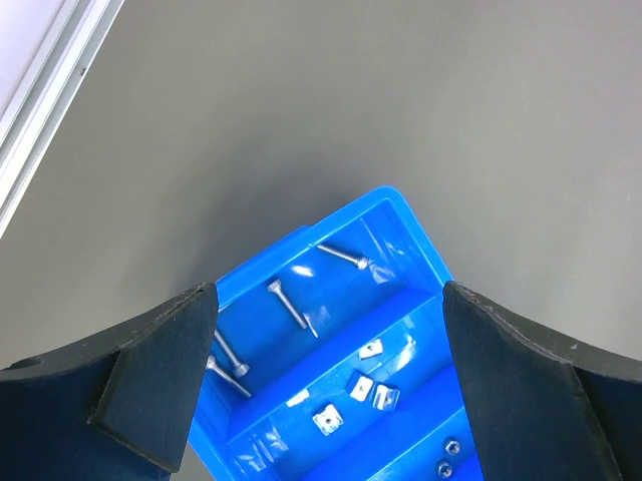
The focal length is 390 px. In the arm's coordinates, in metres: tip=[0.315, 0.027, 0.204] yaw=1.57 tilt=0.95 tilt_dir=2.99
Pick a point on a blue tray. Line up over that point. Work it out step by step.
Blue tray: at (264, 436)
Where the gripper would land: (288, 278)
Gap right in the picture ≈ -0.019 m
Gap up in the picture ≈ -0.130 m
Picture right, in the arm's axes = (cos(yaw), sin(yaw)) = (cos(1.57), sin(1.57)) = (0.001, 1.000)
Picture up, in the arm's axes = (-sin(yaw), cos(yaw)) = (-1.000, 0.001)
Move = gap right · picture right + gap up · picture up = -0.019 · (0.001, 1.000) + (-0.130) · (-1.000, 0.001) = (0.130, -0.019) m
New position = tip + move = (0.315, 0.027) + (0.130, -0.019) = (0.445, 0.008) m
Length of the move = √(0.130² + (-0.019)²) = 0.131 m
Lined up already (within 0.02 m)? 0.131 ≥ 0.02, so no
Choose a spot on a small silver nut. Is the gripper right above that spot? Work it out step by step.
Small silver nut: at (446, 466)
Where the gripper would land: (288, 278)
Gap right in the picture ≈ 0.142 m
Gap up in the picture ≈ -0.169 m
Picture right, in the arm's axes = (cos(yaw), sin(yaw)) = (cos(1.57), sin(1.57)) = (0.001, 1.000)
Picture up, in the arm's axes = (-sin(yaw), cos(yaw)) = (-1.000, 0.001)
Move = gap right · picture right + gap up · picture up = 0.142 · (0.001, 1.000) + (-0.169) · (-1.000, 0.001) = (0.169, 0.142) m
New position = tip + move = (0.315, 0.027) + (0.169, 0.142) = (0.484, 0.169) m
Length of the move = √(0.169² + 0.142²) = 0.221 m
Lined up (within 0.02 m)? 0.221 ≥ 0.02, so no
